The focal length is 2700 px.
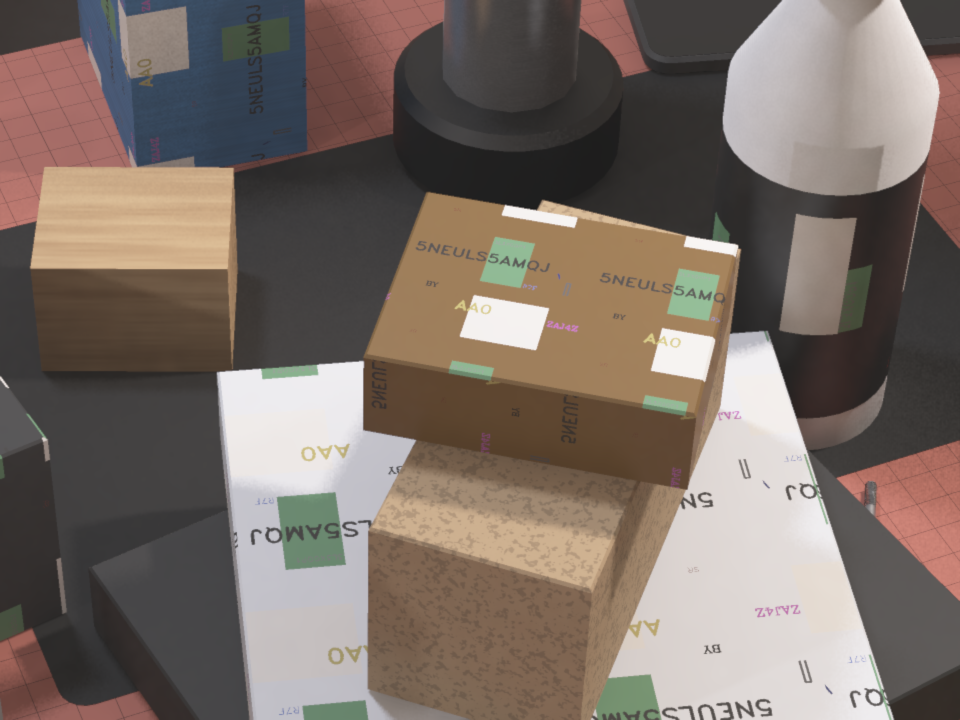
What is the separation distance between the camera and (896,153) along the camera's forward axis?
0.819m

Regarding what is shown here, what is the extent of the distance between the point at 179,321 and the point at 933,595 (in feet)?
0.874

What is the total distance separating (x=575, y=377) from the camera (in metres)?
0.703

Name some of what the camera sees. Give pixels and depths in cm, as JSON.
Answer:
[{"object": "box", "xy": [550, 340], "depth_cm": 71.3}]

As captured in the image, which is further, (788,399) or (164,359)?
(164,359)

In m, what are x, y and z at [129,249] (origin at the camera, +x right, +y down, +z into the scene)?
(-0.116, -0.037, 0.893)

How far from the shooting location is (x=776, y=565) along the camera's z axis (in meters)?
0.784

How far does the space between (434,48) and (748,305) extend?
19.4cm

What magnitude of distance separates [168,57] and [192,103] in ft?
0.077

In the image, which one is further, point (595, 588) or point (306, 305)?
point (306, 305)

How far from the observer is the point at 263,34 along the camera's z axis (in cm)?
96.4

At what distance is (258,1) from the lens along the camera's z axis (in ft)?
3.127

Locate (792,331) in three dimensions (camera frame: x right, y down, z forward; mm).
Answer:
(100, -9, 864)

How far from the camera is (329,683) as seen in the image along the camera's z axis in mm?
747

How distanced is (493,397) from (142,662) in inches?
6.34

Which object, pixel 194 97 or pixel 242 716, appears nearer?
pixel 242 716

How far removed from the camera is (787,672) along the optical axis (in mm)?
755

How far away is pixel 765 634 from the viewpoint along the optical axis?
765 mm
